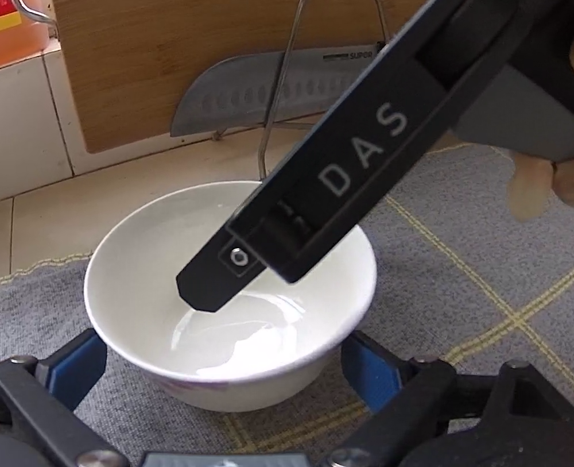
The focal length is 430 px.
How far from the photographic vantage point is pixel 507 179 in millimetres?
316

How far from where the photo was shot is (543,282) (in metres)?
0.225

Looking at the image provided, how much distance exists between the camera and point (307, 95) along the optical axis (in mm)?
294

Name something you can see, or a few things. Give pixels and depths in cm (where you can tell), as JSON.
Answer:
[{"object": "wire stand", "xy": [289, 49]}, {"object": "grey checked cloth", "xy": [489, 278], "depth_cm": 22.9}, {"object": "white bowl", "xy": [230, 308]}]

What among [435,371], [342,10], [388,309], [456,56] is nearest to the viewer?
[456,56]

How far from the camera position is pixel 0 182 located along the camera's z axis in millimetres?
289

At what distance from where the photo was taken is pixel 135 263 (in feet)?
0.582

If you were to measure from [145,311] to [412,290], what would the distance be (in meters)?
0.135

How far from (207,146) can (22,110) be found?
6.21 inches

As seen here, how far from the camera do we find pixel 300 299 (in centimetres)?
18.4

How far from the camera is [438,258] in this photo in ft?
0.796

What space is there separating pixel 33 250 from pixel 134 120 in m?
0.110

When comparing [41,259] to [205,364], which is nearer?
[205,364]

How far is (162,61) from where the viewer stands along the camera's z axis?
0.790 ft

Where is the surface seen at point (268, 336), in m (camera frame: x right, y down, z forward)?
(-0.007, 0.043, 0.177)

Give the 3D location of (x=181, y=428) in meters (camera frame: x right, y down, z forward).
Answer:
(-0.041, 0.079, 0.157)

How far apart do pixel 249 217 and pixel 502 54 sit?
61 mm

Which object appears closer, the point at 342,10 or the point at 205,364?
the point at 205,364
